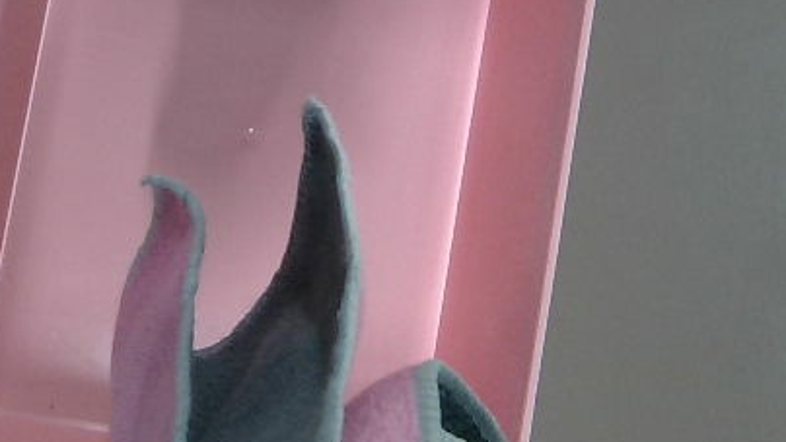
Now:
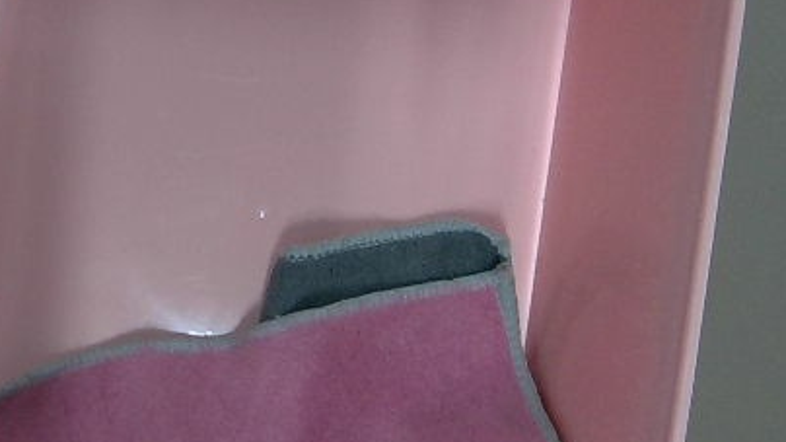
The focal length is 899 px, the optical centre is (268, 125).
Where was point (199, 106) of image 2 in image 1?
[203, 63]
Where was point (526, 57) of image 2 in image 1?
[454, 42]
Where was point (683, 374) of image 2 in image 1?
[549, 245]
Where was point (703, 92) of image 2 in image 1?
[569, 47]
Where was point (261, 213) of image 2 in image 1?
[246, 149]
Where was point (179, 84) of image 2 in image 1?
[189, 45]
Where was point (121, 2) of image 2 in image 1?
out of view
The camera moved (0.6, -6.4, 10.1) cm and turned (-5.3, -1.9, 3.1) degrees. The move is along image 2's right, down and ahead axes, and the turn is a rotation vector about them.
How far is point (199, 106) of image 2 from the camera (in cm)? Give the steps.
Same point in image 1: (203, 63)
Lens distortion: small
With the camera's turn undone = (203, 63) rotated by (5.3, 1.9, -3.1) degrees = (227, -18)
Shift in y = -18 - 106 = -124 px
Pixels from centre = -18 - 125 = -143 px
Depth = (focal length · move down - pixels from centre · move ahead) / shift = (899 · (-6.4) - (-143) · 10.1) / (-124) = (-5753.6 - (-1444.3)) / (-124) = -4309.3 / (-124) = 34.8 cm
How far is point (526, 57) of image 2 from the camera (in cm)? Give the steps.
Same point in image 1: (454, 42)
Lens distortion: small
With the camera's turn undone = (454, 42) rotated by (5.3, 1.9, -3.1) degrees = (481, -55)
Shift in y = -55 - 57 = -112 px
Pixels from centre = -55 - 125 = -180 px
Depth = (focal length · move down - pixels from centre · move ahead) / shift = (899 · (-6.4) - (-180) · 10.1) / (-112) = (-5753.6 - (-1818)) / (-112) = -3935.6 / (-112) = 35.1 cm
